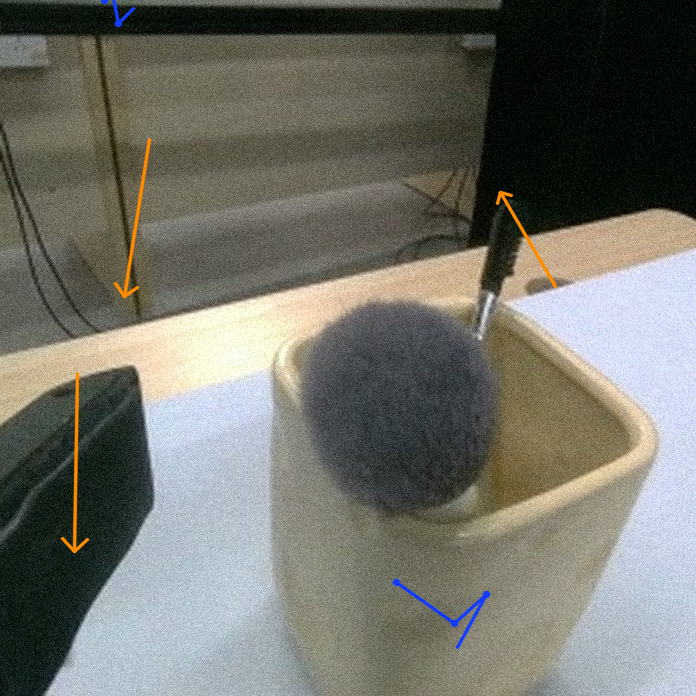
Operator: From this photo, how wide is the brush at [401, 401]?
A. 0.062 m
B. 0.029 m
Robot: B
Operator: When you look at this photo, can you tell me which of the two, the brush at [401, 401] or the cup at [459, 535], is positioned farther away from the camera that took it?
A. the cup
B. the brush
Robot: A
